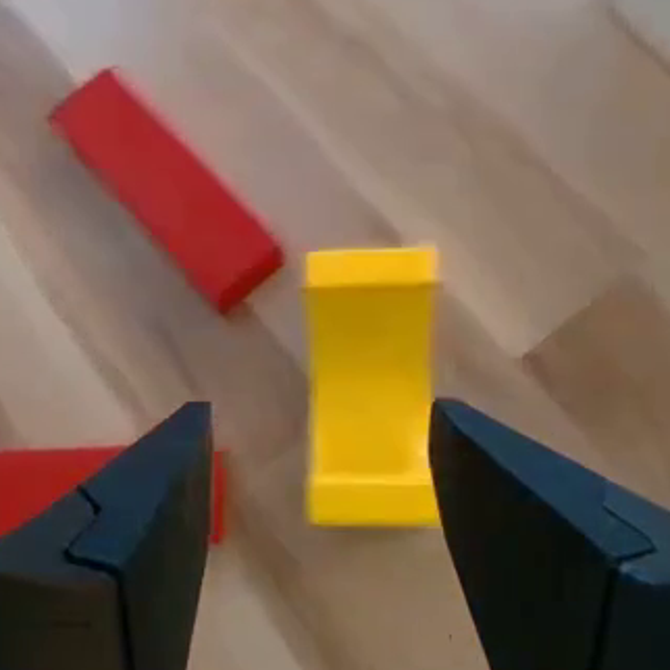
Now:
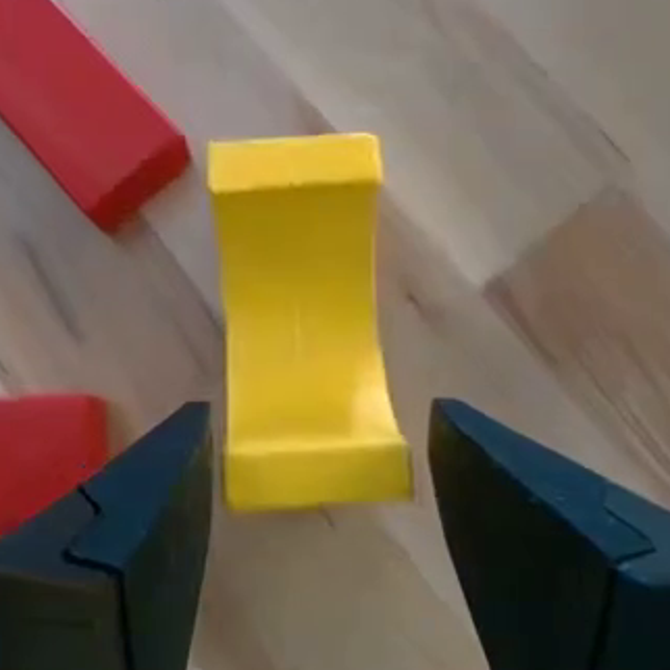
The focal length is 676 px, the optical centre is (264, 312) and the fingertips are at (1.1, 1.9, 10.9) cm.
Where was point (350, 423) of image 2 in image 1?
[409, 464]
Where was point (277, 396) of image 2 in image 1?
[352, 442]
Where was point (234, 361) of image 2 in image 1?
[319, 416]
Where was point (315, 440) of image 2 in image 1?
[381, 475]
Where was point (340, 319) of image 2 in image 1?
[402, 386]
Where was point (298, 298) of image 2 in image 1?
[372, 370]
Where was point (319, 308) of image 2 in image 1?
[386, 378]
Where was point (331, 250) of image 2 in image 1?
[398, 333]
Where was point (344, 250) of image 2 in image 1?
[407, 333]
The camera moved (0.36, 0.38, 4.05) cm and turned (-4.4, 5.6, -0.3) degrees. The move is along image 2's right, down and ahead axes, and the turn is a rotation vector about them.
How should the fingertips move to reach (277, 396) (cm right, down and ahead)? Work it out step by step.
Same point in image 1: (352, 442)
Lens distortion: small
Corrected for the turn = (352, 442) rotated by (4.4, -5.6, 0.3) degrees = (284, 388)
Parallax in y = 388 − 396 = -8 px, too small to triangulate
Depth ≈ 11.6 cm
Right of the camera = (x − centre x) × depth ÷ focal length = (277 − 264) × 11.6 ÷ 676 = 0.2 cm
Down from the camera = (y − centre y) × depth ÷ focal length = (396 − 312) × 11.6 ÷ 676 = 1.4 cm
Offset = (right, down, depth) − fingertips = (0.2, 1.4, 11.6) − (1.1, 1.9, 10.9) = (-0.9, -0.5, 0.7) cm
Between the fingers? maybe
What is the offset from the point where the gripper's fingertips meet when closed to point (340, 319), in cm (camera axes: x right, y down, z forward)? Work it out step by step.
Same point in image 1: (402, 386)
Lens distortion: small
Corrected for the turn = (402, 386) rotated by (4.4, -5.6, 0.3) degrees = (333, 334)
Parallax in y = 334 − 319 = 15 px
Pixels from centre = 334 − 312 = 22 px
Depth = (focal length × move down − pixels from centre × move ahead) ÷ parallax = (676 × 0.38 − 22 × 4.05) ÷ 15 = (256.88 − 89.1) ÷ 15 = 167.78 ÷ 15 = 11.2 cm
Right of the camera = (x − centre x) × depth ÷ focal length = (340 − 264) × 11.2 ÷ 676 = 1.3 cm
Down from the camera = (y − centre y) × depth ÷ focal length = (319 − 312) × 11.2 ÷ 676 = 0.1 cm
Offset = (right, down, depth) − fingertips = (1.3, 0.1, 11.2) − (1.1, 1.9, 10.9) = (0.2, -1.8, 0.3) cm
Between the fingers? maybe
